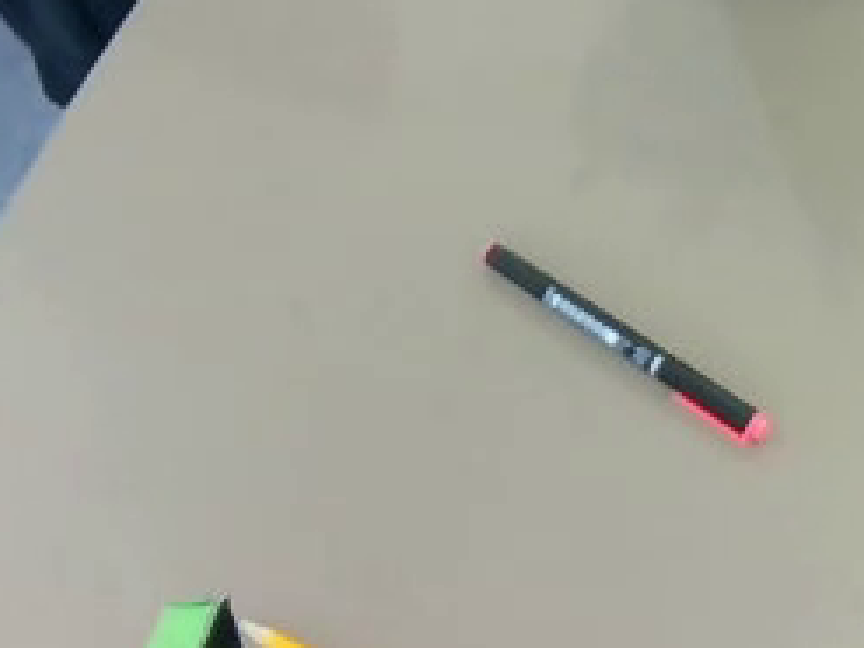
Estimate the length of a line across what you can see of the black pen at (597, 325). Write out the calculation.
Real span ≈ 13.4 cm
Edge pixels: (487, 251), (763, 436)
Span in the image = √((763 - 487)² + (436 - 251)²) = 332 px
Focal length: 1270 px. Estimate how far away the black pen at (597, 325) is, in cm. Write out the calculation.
Depth = focal length · real span / span in the image = 1270 · 13.4 / 332 = 51.3 cm
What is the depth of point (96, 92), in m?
0.586
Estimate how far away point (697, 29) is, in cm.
55.6
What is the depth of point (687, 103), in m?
0.541
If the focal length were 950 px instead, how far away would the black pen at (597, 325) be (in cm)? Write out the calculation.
Depth = focal length · real span / span in the image = 950 · 13.4 / 332 = 38.3 cm
